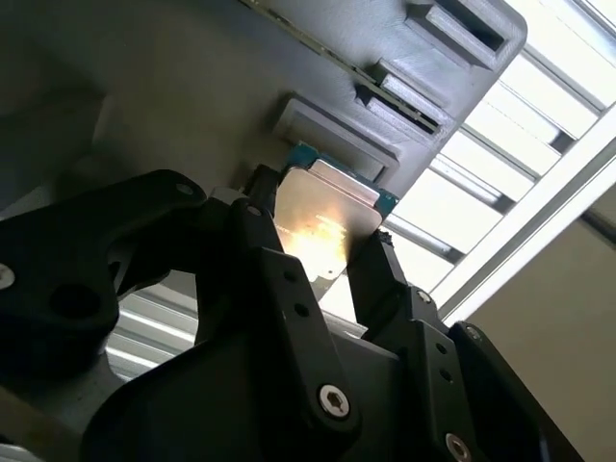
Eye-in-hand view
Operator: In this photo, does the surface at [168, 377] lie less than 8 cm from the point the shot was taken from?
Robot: yes
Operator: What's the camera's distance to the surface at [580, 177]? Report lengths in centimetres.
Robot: Maybe 19.9 cm.
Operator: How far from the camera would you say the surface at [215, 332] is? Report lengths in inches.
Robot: 3.5 in, roughly.
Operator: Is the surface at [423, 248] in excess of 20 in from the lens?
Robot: no
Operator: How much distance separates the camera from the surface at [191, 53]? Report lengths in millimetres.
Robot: 158 mm, roughly.
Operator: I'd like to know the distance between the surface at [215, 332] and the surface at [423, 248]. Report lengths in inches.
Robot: It comes to 6.2 in.
